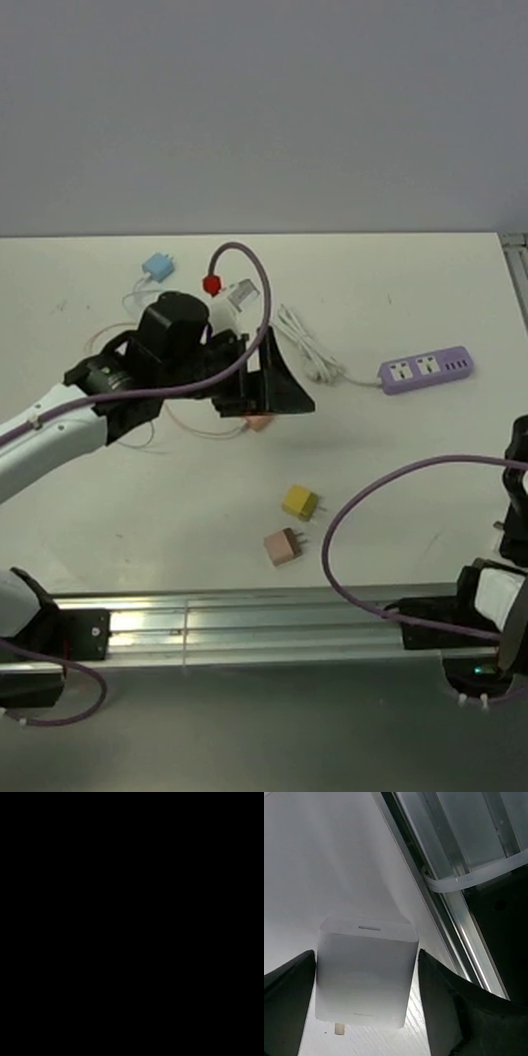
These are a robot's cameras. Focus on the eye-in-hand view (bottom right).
- the white plug at (364, 971) - width: 5 centimetres
